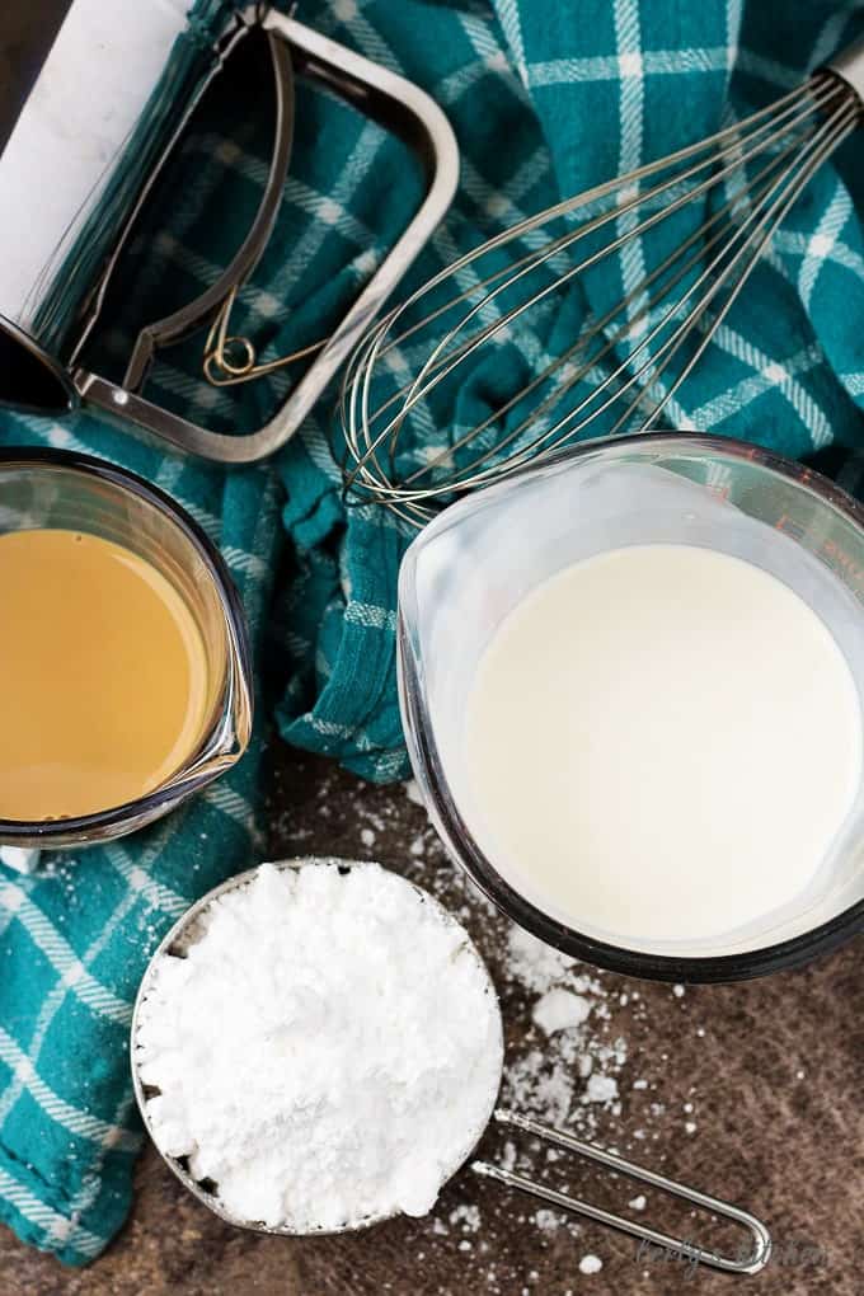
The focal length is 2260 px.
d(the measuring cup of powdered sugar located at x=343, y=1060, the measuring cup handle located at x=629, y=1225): 8.0 cm
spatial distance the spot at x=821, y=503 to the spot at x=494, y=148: 12.4 cm
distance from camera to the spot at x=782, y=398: 51.2 cm
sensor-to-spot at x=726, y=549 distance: 49.1 cm
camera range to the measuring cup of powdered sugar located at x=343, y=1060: 49.4 cm
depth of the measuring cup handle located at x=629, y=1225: 51.7 cm
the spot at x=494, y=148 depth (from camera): 52.8 cm
